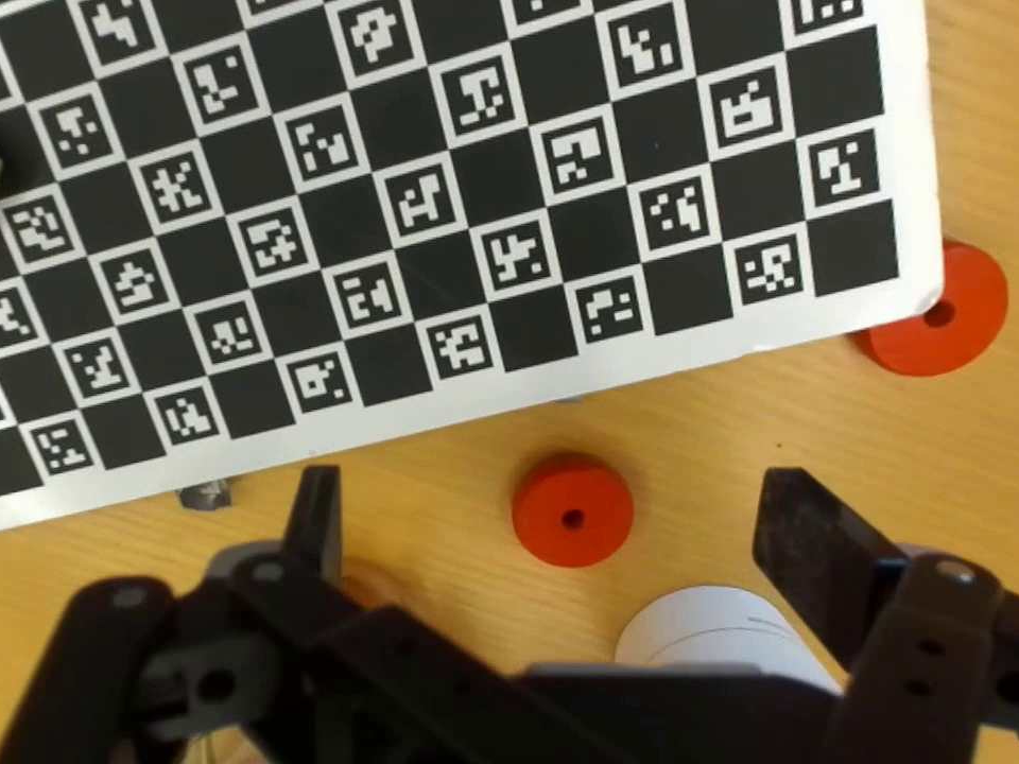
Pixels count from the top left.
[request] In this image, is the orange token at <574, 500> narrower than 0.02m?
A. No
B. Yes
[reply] A.
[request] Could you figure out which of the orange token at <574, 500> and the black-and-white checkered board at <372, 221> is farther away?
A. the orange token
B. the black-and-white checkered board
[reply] A.
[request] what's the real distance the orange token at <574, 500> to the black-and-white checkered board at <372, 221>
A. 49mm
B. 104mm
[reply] B.
